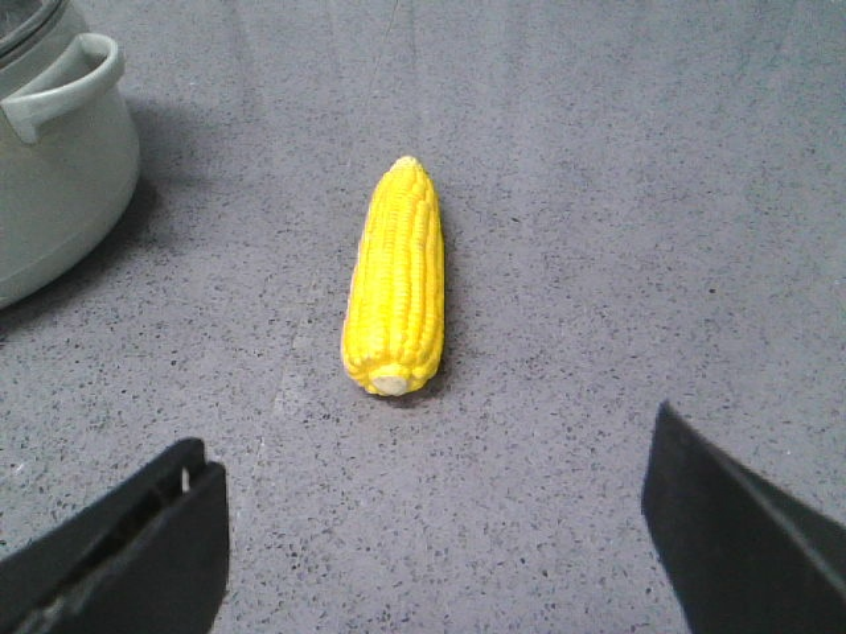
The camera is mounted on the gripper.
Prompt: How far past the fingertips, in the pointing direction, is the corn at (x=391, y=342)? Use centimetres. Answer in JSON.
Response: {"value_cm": 18.5}

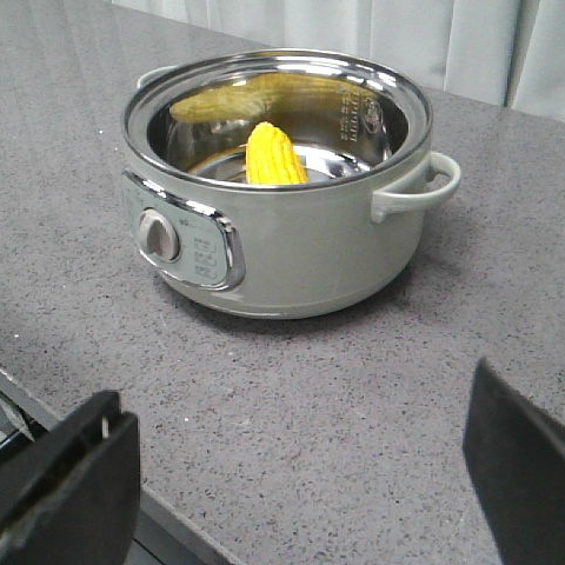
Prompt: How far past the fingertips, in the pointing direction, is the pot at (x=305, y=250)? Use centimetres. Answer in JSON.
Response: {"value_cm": 27.5}

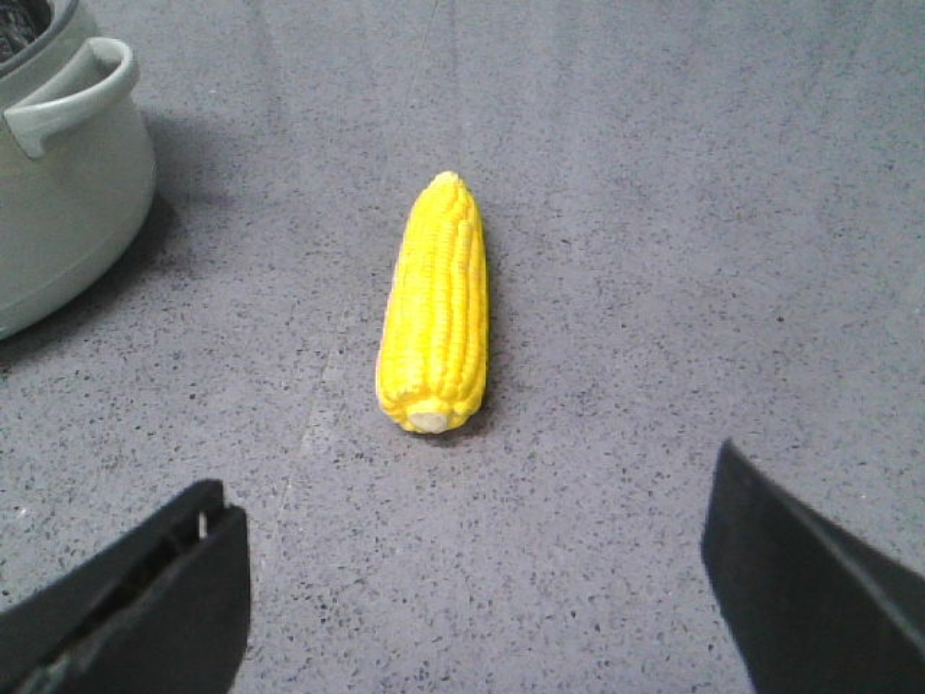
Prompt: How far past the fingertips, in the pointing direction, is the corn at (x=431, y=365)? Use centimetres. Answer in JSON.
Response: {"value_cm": 18.9}

